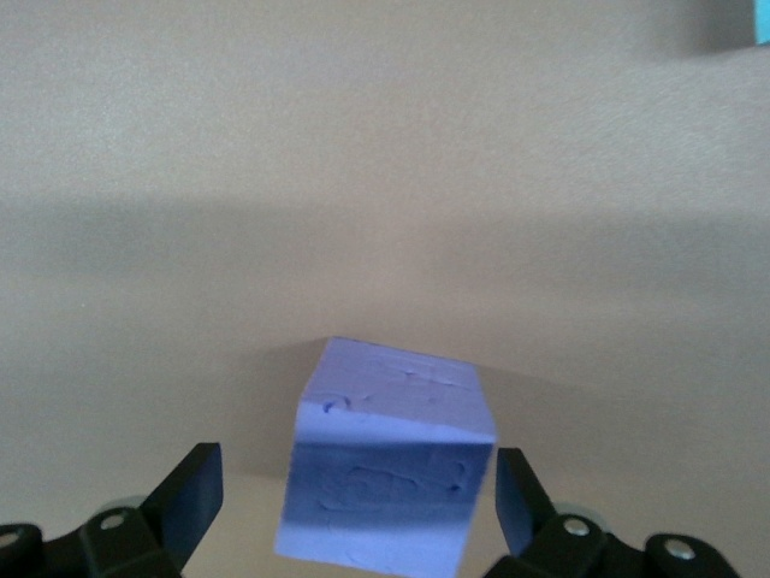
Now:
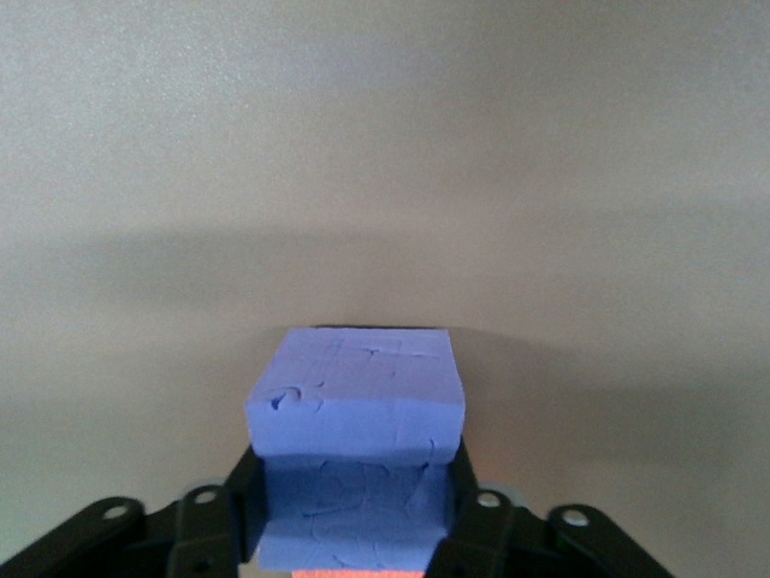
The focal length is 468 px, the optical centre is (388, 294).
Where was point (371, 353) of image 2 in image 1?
moved
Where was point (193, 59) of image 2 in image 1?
hidden
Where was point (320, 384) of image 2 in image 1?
moved
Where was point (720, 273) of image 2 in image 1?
out of view
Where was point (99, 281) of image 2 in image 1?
out of view
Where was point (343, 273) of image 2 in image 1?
out of view
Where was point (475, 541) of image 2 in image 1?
on the gripper
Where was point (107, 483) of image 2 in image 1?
out of view
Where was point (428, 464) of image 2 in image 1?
moved
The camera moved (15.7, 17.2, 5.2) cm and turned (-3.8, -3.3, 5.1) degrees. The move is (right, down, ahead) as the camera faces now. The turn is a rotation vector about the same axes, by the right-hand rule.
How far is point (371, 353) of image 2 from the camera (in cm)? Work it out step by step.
Match in image 1: it moved, so can't triangulate
Depth: about 15.3 cm
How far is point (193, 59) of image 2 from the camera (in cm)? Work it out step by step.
Match in image 1: hidden, so can't triangulate
Depth: about 16.5 cm
